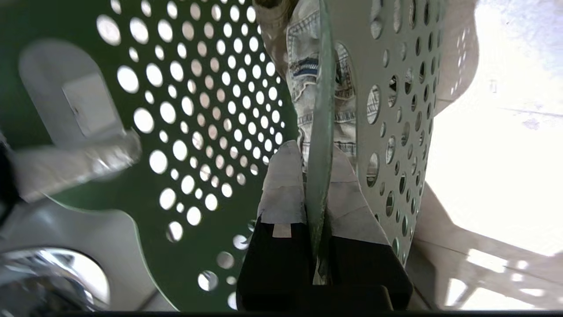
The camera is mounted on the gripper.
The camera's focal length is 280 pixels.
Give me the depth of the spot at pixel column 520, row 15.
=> 0.374 m
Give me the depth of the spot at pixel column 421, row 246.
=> 0.663 m
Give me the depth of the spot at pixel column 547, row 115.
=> 0.416 m
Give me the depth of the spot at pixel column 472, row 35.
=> 0.410 m
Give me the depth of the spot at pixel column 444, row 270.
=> 0.668 m
